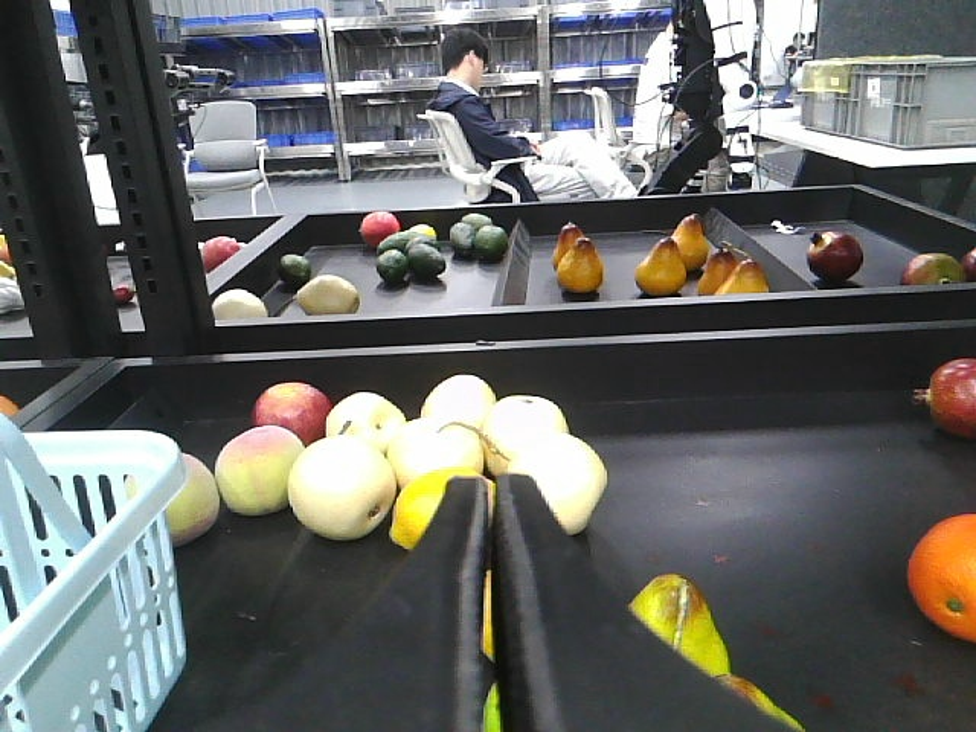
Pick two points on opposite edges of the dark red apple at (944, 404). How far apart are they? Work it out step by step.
Actual size: about 6.4 cm
Endpoints: (944, 363), (944, 430)
Apparent size = 430 - 363 = 67 px
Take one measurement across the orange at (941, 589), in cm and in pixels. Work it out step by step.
Actual size: about 6.4 cm
Endpoints: (941, 522), (941, 627)
Apparent size = 627 - 522 = 105 px
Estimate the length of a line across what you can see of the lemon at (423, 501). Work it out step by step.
Actual size: about 7.2 cm
Endpoints: (390, 536), (457, 467)
Apparent size = sqrt((457 - 390)^2 + (536 - 467)^2) = 96 px
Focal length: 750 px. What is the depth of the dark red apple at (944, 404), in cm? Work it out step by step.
Depth = focal length * actual size / apparent size = 750 * 6.4 / 67 = 71.6 cm
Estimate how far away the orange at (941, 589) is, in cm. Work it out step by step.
Depth = focal length * actual size / apparent size = 750 * 6.4 / 105 = 45.7 cm
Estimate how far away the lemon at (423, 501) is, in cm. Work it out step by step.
Depth = focal length * actual size / apparent size = 750 * 7.2 / 96 = 56.2 cm
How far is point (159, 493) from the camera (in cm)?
41.9
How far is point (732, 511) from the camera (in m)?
0.623
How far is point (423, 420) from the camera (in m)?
0.667
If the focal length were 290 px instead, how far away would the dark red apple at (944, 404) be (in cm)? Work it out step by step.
Depth = focal length * actual size / apparent size = 290 * 6.4 / 67 = 27.7 cm
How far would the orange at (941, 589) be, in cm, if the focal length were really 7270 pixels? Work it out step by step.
Depth = focal length * actual size / apparent size = 7270 * 6.4 / 105 = 443.1 cm
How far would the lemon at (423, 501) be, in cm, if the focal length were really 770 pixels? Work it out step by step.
Depth = focal length * actual size / apparent size = 770 * 7.2 / 96 = 57.8 cm
